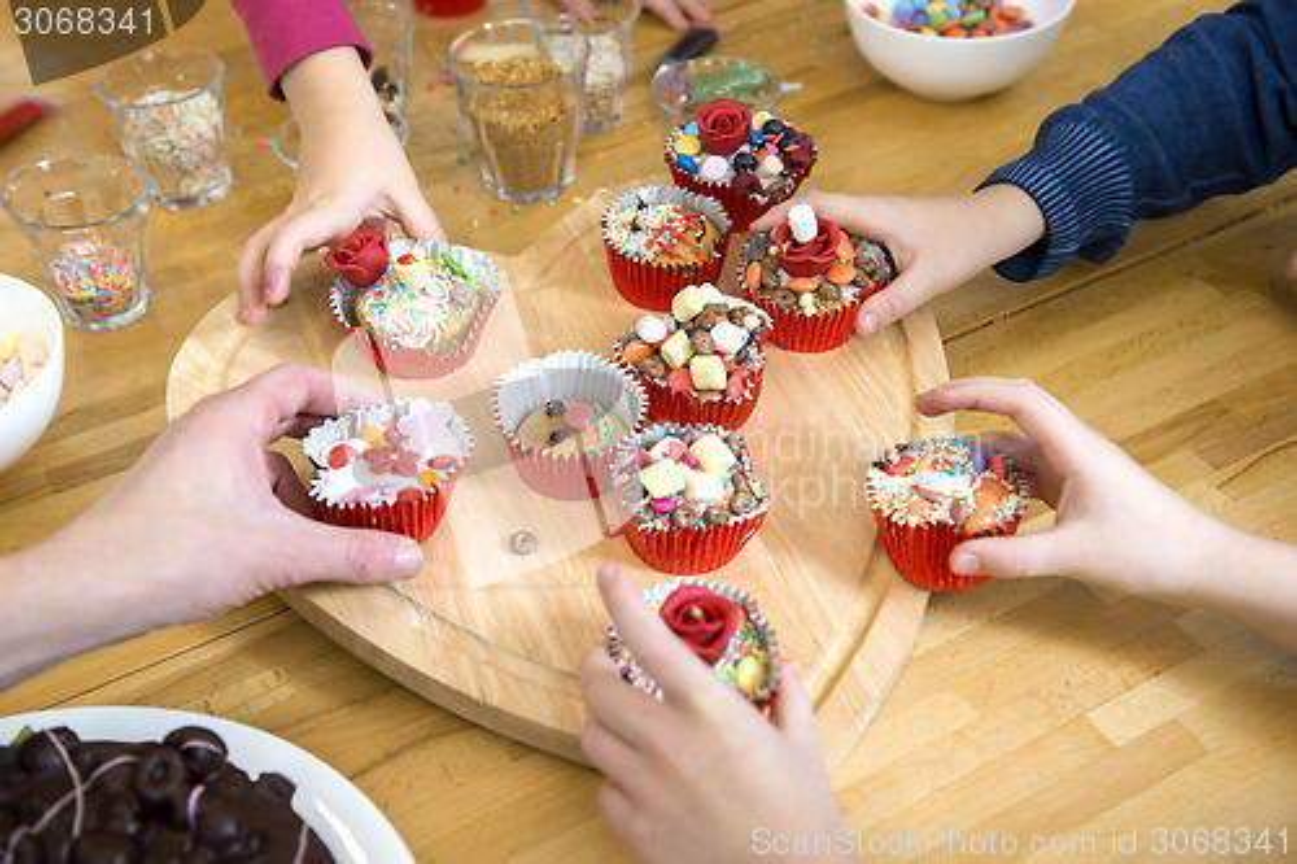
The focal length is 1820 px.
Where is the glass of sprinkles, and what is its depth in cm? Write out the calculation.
Position in the image: (172, 123)
Opposite edges: (146, 53), (203, 203)
Size in the image = sqrt((203 - 146)**2 + (203 - 53)**2) = 160 px
Real size ~ 7.5 cm
Distance from the camera = focal length * real size / size in the image = 1820 * 7.5 / 160 = 85.3 cm
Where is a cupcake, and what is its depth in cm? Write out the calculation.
Position in the image: (387, 465)
Opposite edges: (312, 486), (470, 444)
Size in the image = sqrt((470 - 312)**2 + (486 - 444)**2) = 163 px
Real size ~ 6.2 cm
Distance from the camera = focal length * real size / size in the image = 1820 * 6.2 / 163 = 69.2 cm
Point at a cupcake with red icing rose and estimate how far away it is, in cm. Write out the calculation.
Position in the image: (413, 302)
Opposite edges: (325, 260), (483, 328)
Size in the image = sqrt((483 - 325)**2 + (328 - 260)**2) = 172 px
Real size ~ 7.2 cm
Distance from the camera = focal length * real size / size in the image = 1820 * 7.2 / 172 = 76.2 cm
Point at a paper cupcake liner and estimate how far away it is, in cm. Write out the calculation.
Position in the image: (392, 512)
Opposite edges: (309, 432), (442, 517)
Size in the image = sqrt((442 - 309)**2 + (517 - 432)**2) = 158 px
Real size ~ 5.9 cm
Distance from the camera = focal length * real size / size in the image = 1820 * 5.9 / 158 = 68.0 cm
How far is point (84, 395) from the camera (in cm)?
76.4
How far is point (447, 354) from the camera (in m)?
0.758
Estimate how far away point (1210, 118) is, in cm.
81.1
